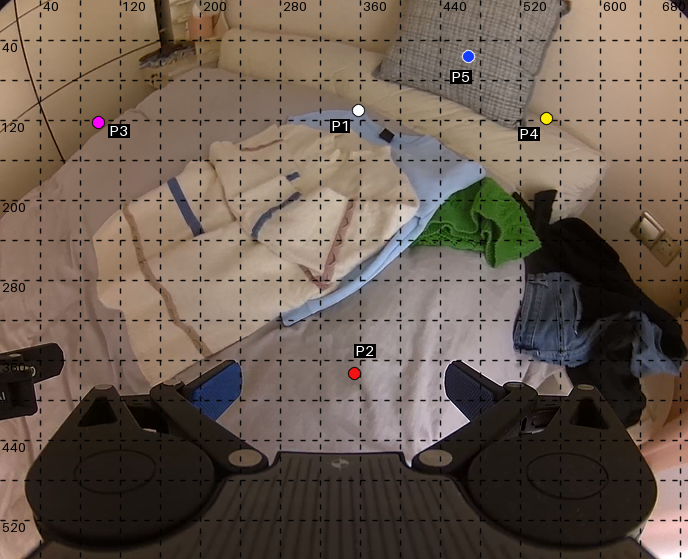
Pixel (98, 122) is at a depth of 53.6 inches.
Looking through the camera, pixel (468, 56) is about 21.7 inches away.
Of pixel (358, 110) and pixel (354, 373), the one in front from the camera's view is pixel (354, 373).
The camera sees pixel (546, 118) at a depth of 24.5 inches.
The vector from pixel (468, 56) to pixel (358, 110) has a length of 12.6 inches.
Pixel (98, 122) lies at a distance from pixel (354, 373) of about 83.3 inches.
